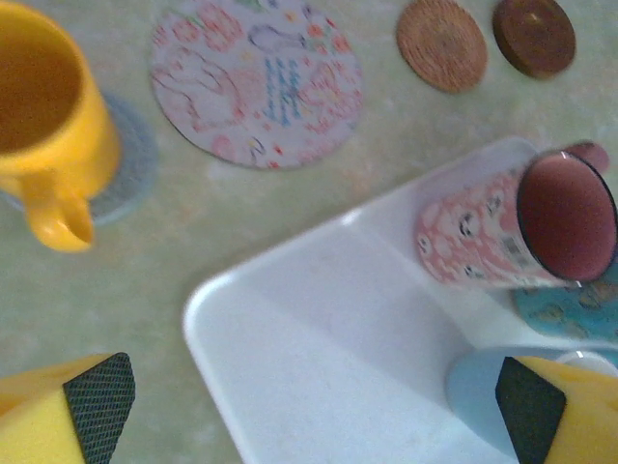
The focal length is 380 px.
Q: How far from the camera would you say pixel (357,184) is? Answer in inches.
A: I'd estimate 13.2 in.
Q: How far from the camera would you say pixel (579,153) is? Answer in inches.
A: I'd estimate 10.8 in.
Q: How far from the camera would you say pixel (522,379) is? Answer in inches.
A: I'd estimate 3.4 in.
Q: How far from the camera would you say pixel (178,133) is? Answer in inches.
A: I'd estimate 11.7 in.
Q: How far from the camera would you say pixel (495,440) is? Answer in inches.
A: I'd estimate 10.3 in.
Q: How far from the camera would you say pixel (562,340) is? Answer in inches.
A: I'd estimate 14.5 in.
